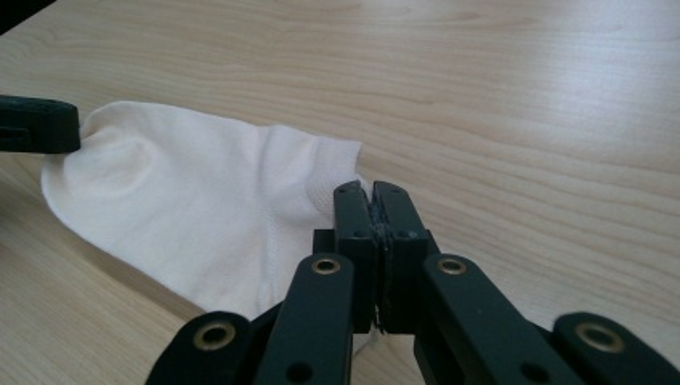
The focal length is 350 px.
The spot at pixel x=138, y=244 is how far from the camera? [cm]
about 16.7 cm

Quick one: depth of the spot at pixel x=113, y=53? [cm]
about 30.6 cm

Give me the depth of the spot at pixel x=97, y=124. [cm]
about 19.4 cm

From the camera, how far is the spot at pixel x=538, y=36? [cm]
about 21.8 cm

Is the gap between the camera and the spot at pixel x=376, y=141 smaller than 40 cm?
yes

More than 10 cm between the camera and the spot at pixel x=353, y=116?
yes

